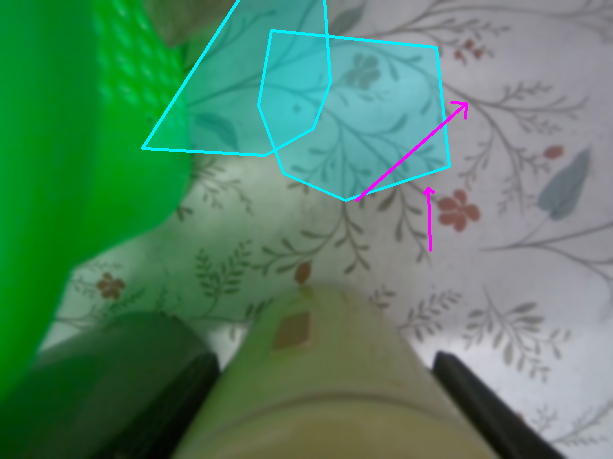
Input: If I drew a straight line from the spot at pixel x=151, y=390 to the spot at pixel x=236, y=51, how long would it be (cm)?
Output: 14.1 cm
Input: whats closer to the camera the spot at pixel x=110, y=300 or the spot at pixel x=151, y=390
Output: The spot at pixel x=151, y=390
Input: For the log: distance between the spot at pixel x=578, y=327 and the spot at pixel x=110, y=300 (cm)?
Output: 24.0 cm
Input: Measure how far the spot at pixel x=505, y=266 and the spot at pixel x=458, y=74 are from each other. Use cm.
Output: 8.8 cm
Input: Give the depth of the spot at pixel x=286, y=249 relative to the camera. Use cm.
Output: 13.1 cm
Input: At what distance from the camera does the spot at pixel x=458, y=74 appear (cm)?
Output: 11.3 cm
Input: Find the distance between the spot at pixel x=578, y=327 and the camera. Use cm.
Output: 11.7 cm
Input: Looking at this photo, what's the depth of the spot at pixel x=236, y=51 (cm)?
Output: 12.3 cm
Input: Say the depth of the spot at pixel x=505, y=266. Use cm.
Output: 11.8 cm
